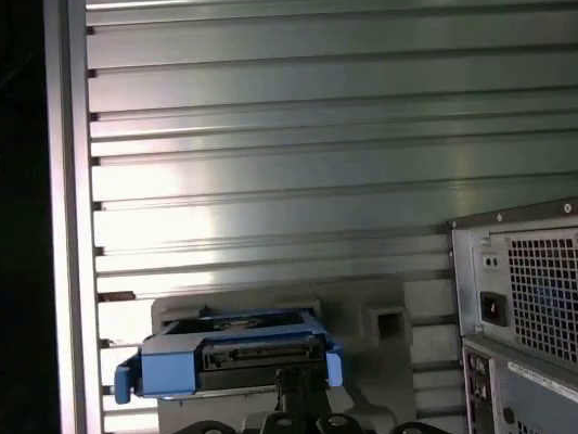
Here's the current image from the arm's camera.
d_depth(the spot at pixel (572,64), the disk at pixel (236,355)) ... 187 millimeters.
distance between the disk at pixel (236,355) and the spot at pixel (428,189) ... 246 millimeters.
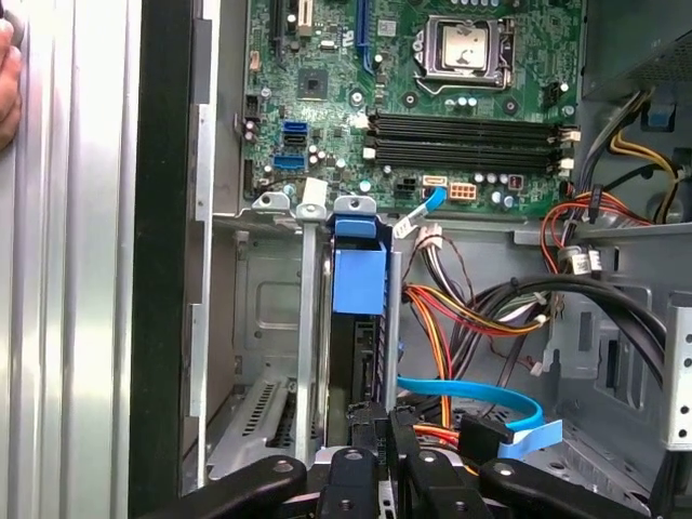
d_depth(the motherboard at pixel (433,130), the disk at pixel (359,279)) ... 134 millimeters.
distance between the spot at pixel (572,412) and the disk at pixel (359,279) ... 233 millimeters.
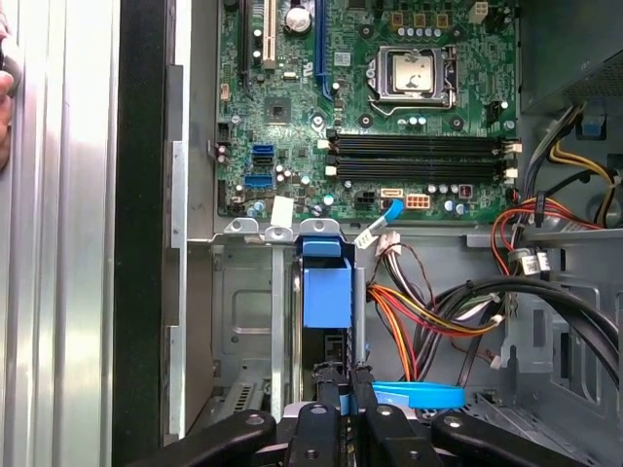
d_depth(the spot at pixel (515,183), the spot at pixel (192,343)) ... 69 millimeters.
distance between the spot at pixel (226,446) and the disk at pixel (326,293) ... 87 millimeters.
